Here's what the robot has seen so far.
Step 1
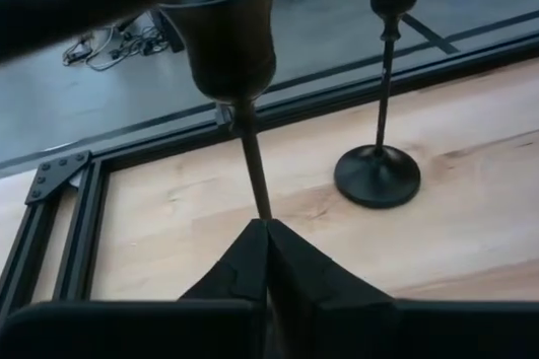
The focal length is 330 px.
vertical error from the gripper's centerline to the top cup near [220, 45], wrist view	5.9 cm up
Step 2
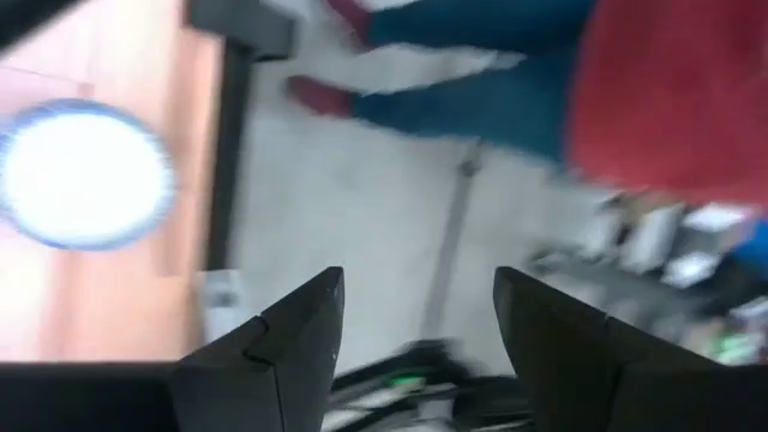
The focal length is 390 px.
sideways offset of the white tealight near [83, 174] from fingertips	14.7 cm left
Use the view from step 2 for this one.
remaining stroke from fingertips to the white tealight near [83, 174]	7.3 cm
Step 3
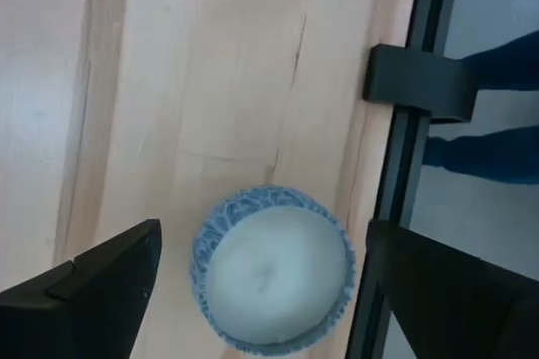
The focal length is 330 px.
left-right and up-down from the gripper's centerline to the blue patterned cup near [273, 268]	0.5 cm right and 2.5 cm down
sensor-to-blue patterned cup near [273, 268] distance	13.6 cm
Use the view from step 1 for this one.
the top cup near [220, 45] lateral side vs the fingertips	Left
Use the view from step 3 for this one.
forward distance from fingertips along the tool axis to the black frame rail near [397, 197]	7.2 cm
